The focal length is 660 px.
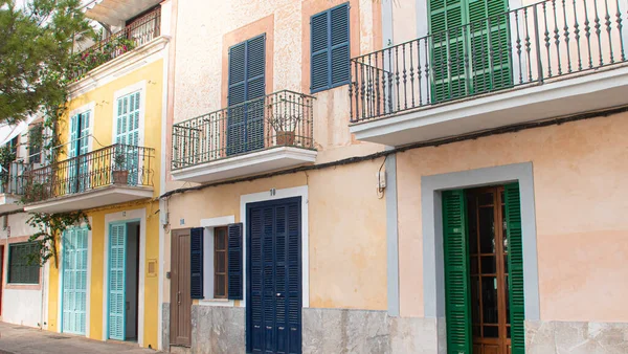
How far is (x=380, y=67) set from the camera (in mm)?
10289

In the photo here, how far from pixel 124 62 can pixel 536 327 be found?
11892 mm

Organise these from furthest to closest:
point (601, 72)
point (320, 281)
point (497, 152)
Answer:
point (320, 281)
point (497, 152)
point (601, 72)

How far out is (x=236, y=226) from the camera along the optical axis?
1252 centimetres

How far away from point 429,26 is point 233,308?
20.4 ft

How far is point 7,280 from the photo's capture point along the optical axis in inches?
818

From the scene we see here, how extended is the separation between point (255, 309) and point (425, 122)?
5.22 meters

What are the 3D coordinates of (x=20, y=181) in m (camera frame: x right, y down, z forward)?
(-8.53, 0.14, 19.19)

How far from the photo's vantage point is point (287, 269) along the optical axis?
11500 millimetres

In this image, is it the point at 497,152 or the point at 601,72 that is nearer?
the point at 601,72

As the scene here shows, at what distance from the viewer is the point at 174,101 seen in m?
14.6

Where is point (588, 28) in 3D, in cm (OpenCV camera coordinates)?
(312, -168, 750)

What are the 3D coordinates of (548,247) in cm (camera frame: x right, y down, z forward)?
(290, 87, 816)

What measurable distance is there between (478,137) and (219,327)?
21.0 ft

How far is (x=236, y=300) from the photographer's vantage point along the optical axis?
486 inches

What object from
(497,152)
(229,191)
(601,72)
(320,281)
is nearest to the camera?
(601,72)

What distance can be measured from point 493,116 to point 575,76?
1.24 metres

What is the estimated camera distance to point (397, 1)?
10.2 metres

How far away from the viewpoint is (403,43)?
9359mm

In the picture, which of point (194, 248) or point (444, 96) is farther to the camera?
point (194, 248)

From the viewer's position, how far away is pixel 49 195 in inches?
674

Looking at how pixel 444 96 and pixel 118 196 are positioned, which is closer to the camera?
pixel 444 96

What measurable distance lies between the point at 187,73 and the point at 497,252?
26.6 feet
